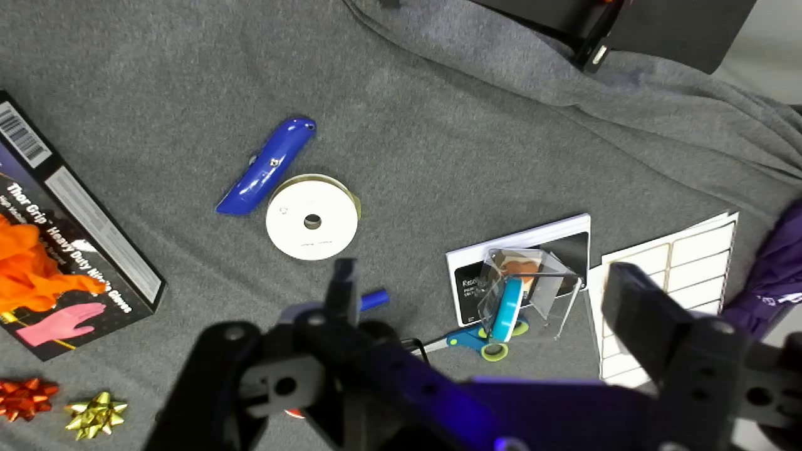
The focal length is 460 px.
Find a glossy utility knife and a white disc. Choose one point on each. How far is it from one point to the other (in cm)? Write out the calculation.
Glossy utility knife: pixel (257, 183), depth: about 49.1 cm
White disc: pixel (313, 218), depth: about 52.3 cm
Difference in the image plane: about 6.5 cm
Depth difference = 52.3 - 49.1 = 3.2 cm
Straight-line distance = sqrt(difference in the image plane^2 + depth difference^2) = sqrt(6.5^2 + 3.2^2) = 7.2 cm
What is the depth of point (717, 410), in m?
0.080
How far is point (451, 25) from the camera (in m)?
0.454
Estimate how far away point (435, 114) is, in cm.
50.9
